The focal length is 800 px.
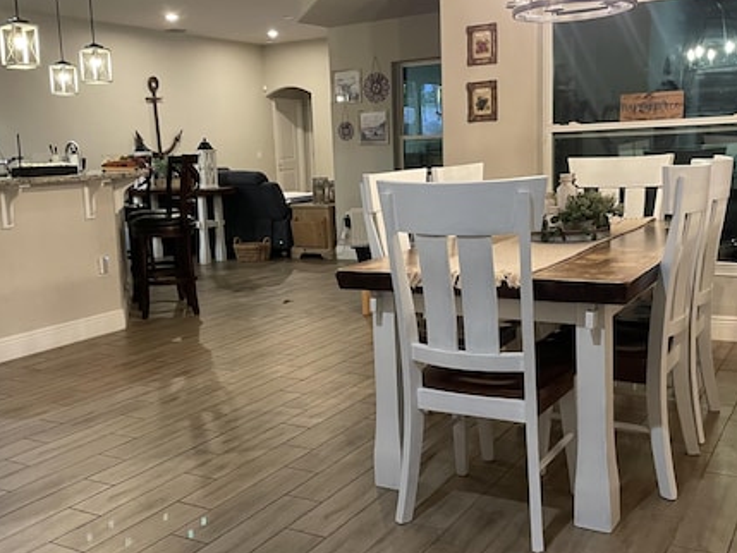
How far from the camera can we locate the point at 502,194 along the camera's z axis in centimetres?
213

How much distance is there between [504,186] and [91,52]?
4872mm

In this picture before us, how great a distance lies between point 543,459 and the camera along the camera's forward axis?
2434 mm

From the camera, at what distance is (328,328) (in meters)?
5.37

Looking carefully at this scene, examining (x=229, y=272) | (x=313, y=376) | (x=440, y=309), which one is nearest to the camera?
(x=440, y=309)

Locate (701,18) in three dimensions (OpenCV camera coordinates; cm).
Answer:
(192, -149, 465)

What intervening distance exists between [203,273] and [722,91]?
507cm

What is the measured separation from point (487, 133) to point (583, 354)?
3.06 meters

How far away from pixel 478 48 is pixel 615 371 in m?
2.98

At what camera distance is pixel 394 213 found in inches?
91.0

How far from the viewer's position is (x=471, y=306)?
7.55 ft

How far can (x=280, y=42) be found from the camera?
478 inches

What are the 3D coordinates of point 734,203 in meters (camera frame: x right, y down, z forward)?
(2.16, -0.43, 4.79)

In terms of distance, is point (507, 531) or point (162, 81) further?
point (162, 81)

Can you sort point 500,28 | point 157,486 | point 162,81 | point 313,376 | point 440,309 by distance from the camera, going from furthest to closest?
point 162,81
point 500,28
point 313,376
point 157,486
point 440,309

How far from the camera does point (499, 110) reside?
16.9 feet

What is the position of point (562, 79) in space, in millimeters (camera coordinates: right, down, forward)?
(1218, -1236, 5054)

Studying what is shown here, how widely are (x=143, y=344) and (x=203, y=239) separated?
12.6 feet

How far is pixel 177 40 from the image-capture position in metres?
10.9

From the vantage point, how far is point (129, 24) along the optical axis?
394 inches

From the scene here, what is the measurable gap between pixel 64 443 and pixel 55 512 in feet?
2.26

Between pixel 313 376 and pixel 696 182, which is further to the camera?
pixel 313 376
